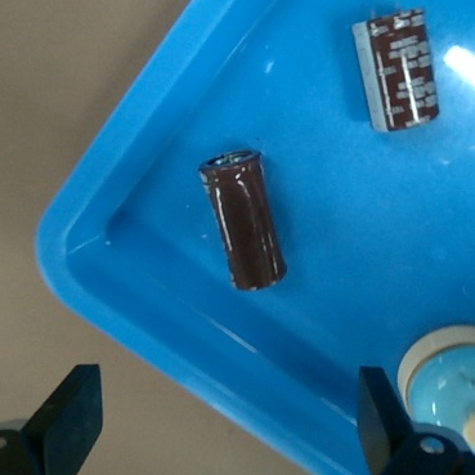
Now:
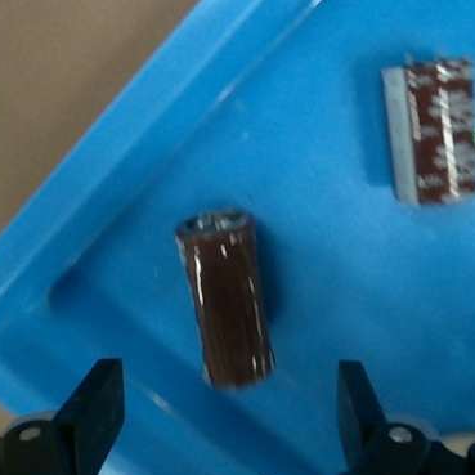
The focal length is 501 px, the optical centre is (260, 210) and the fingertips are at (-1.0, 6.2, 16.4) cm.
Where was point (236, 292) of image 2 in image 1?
[249, 212]
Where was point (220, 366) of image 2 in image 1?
[243, 274]
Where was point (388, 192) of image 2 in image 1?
[366, 124]
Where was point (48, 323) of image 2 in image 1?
[108, 250]
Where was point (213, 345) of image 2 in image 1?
[235, 258]
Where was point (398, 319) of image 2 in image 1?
[387, 231]
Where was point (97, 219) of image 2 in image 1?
[139, 163]
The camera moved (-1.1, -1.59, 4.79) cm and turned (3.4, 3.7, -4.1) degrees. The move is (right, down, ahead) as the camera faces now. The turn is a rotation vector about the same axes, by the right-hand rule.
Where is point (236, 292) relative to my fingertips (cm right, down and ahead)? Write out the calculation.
In image 1: (249, 212)
Lens distortion: small
Without the rotation = (249, 212) rotated by (-3.4, -3.7, 4.1) degrees = (215, 240)
Parallax in y = 240 − 292 = -52 px
Pixels from centre = 240 − 210 = 30 px
Depth = (focal length × move down − pixels from centre × move ahead) ÷ parallax = (501 × (-1.59) − 30 × 4.79) ÷ (-52) = (-796.59 − 143.7) ÷ (-52) = -940.29 ÷ (-52) = 18.1 cm
Right of the camera = (x − centre x) × depth ÷ focal length = (236 − 260) × 18.1 ÷ 501 = -0.9 cm
Down from the camera = (y − centre y) × depth ÷ focal length = (292 − 210) × 18.1 ÷ 501 = 3.0 cm
From the fingertips = (right, down, depth) − fingertips = (-0.9, 3.0, 18.1) − (-1.0, 6.2, 16.4) = (0.1, -3.2, 1.7) cm
If I closed now, would that point be between the fingertips? no
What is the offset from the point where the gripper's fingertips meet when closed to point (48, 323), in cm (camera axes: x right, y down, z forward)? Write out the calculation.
In image 1: (108, 250)
Lens distortion: small
Without the rotation = (108, 250) rotated by (-3.4, -3.7, 4.1) degrees = (67, 269)
Parallax in y = 269 − 323 = -54 px
Pixels from centre = 269 − 210 = 59 px
Depth = (focal length × move down − pixels from centre × move ahead) ÷ parallax = (501 × (-1.59) − 59 × 4.79) ÷ (-54) = (-796.59 − 282.61) ÷ (-54) = -1079.2 ÷ (-54) = 20.0 cm
Right of the camera = (x − centre x) × depth ÷ focal length = (48 − 260) × 20.0 ÷ 501 = -8.5 cm
Down from the camera = (y − centre y) × depth ÷ focal length = (323 − 210) × 20.0 ÷ 501 = 4.5 cm
From the fingertips = (right, down, depth) − fingertips = (-8.5, 4.5, 20.0) − (-1.0, 6.2, 16.4) = (-7.5, -1.7, 3.6) cm
If I closed now, would that point be between the fingertips? no
